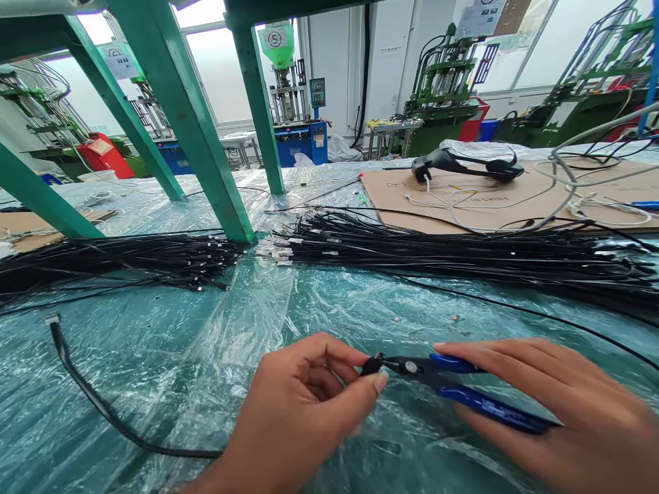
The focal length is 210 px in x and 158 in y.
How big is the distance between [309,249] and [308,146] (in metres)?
3.059

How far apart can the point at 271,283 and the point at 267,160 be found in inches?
19.07

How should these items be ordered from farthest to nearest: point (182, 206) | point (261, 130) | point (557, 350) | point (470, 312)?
1. point (182, 206)
2. point (261, 130)
3. point (470, 312)
4. point (557, 350)

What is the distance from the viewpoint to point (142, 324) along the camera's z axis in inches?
10.30

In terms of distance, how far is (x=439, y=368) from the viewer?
0.161 metres

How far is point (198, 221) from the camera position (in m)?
0.543

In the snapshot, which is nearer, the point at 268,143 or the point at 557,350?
the point at 557,350

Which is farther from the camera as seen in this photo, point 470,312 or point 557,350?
point 470,312

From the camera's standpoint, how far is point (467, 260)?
36.9 centimetres

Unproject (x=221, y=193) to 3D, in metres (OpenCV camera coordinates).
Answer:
(-0.173, -0.114, 0.318)

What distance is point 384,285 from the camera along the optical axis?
1.098 feet

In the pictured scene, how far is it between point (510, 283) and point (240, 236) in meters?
0.431

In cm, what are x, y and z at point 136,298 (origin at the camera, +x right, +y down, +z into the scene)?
(-30.2, 10.9, 29.7)

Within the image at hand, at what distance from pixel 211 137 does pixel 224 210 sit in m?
0.142

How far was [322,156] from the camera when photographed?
9.288ft

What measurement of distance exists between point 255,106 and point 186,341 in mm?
652

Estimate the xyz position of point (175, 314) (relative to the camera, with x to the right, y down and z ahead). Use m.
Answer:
(-0.221, 0.129, 0.280)

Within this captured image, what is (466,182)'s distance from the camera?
0.691 meters

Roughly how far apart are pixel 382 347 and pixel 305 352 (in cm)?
14.0

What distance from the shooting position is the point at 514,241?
1.265 ft

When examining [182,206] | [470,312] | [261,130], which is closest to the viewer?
[470,312]

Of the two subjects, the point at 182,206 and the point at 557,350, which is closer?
the point at 557,350

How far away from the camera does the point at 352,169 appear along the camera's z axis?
0.905m
